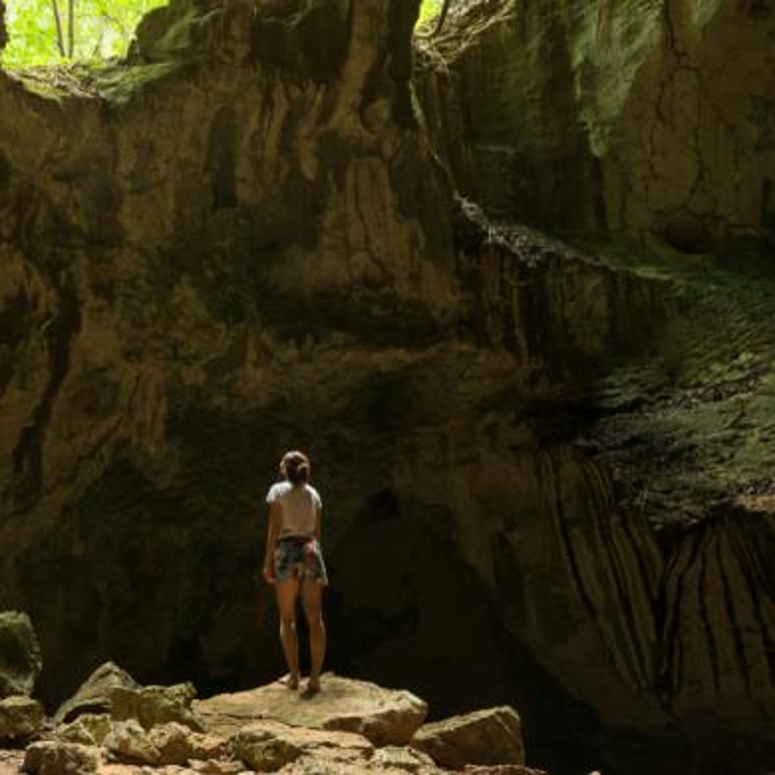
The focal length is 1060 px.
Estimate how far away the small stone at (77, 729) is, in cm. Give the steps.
Edge pixels: (53, 727), (109, 733)
Actual span ≈ 28.6 cm
Span in the image = √((109 - 53)² + (733 - 727)²) = 56 px
Distance from the camera = focal length · actual span / span in the image = 1060 · 28.6 / 56 = 541.4 cm
